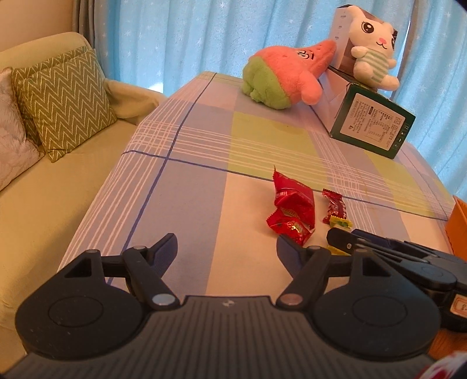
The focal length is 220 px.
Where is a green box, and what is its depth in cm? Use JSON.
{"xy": [357, 116], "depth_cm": 37.0}
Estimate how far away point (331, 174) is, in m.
0.31
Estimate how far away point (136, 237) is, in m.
0.18
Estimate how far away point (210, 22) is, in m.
0.66
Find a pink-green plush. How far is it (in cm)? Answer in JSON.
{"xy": [281, 77], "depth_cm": 39.2}
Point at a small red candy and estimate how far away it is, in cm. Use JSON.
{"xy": [284, 221], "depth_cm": 20.4}
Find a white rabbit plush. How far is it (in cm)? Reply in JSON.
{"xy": [372, 38], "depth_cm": 29.3}
